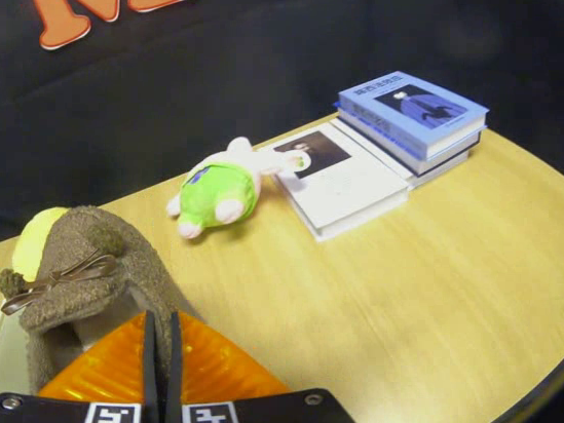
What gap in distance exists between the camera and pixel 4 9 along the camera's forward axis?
0.391m

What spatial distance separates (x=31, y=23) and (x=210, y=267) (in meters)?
0.669

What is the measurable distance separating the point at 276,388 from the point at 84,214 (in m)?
0.158

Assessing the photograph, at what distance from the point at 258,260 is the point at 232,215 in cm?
8.9

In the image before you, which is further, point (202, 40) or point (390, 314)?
point (202, 40)

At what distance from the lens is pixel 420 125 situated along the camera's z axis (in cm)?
50.6

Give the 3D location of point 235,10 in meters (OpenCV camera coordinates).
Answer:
(-0.064, -0.493, 0.607)

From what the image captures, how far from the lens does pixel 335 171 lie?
1.889 ft

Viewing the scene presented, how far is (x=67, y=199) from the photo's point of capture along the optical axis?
74.3cm

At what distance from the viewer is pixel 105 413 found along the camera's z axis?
0.061m

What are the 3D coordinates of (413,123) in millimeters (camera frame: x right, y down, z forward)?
(228, -151, 514)

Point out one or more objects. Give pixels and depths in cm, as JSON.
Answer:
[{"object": "brown fuzzy shoe", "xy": [88, 278], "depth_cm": 13.7}, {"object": "open white book", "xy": [344, 181], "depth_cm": 55.3}, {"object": "storage box", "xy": [0, 366], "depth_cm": 21.7}, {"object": "wooden tabletop", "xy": [421, 303], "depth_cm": 38.9}]

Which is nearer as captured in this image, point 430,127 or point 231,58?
point 430,127

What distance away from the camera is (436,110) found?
52.6cm

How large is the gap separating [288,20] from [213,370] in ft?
2.600

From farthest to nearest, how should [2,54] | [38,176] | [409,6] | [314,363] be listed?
[409,6] > [38,176] > [2,54] > [314,363]

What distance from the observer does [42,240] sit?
1.459 ft

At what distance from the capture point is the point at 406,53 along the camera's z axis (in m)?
0.839
